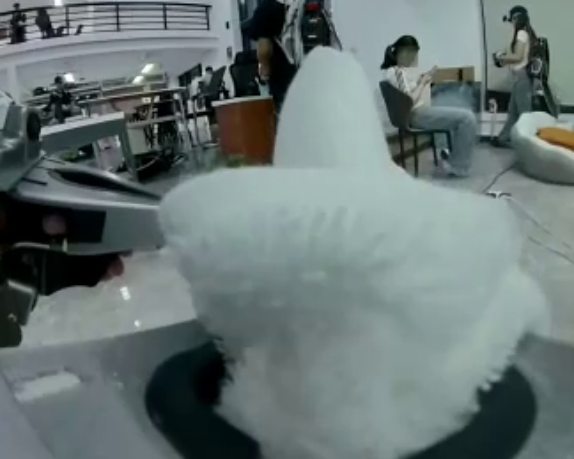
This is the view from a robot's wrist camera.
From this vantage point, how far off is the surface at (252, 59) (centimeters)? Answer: 292.9cm
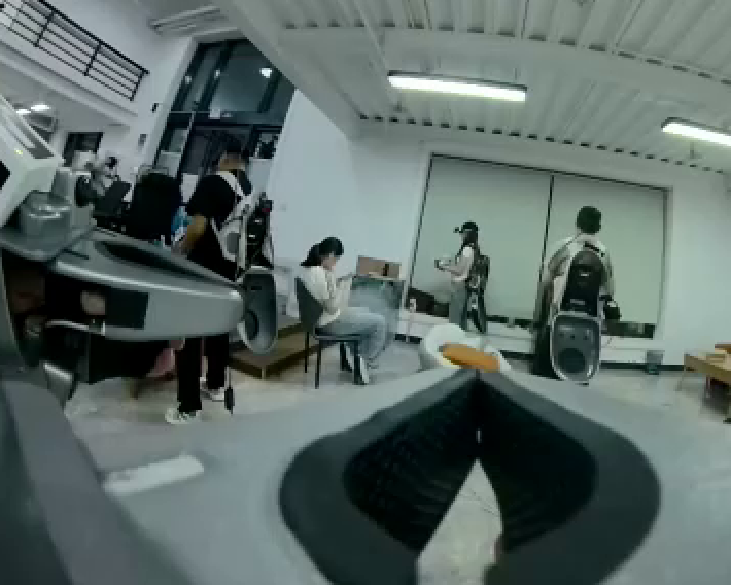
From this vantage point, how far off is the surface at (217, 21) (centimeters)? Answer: 508.4cm
